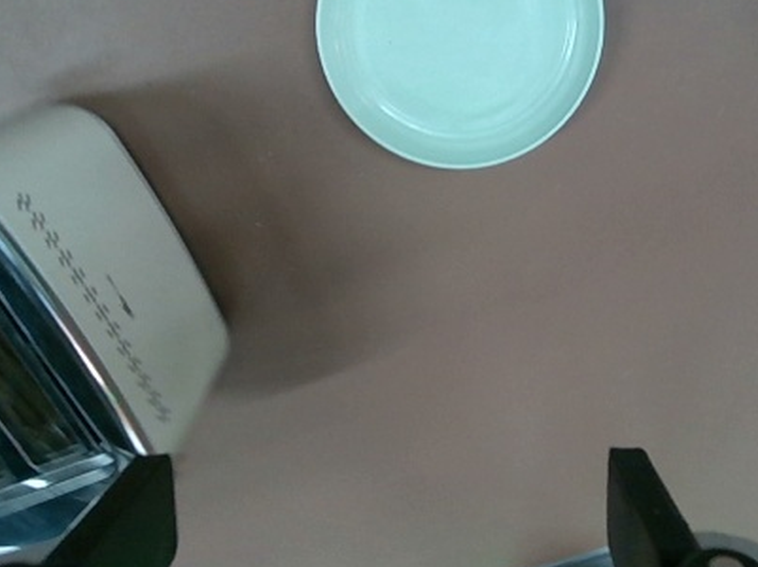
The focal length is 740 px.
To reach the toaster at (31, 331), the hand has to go left.
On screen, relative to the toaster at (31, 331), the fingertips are lower.
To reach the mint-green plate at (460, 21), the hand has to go right.
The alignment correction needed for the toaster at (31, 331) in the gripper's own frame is 8.7 inches to the left and 1.6 inches down.
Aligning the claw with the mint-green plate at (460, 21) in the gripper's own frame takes 0.9 inches to the right and 5.9 inches up.
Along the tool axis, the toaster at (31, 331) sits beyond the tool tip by 9.6 inches.
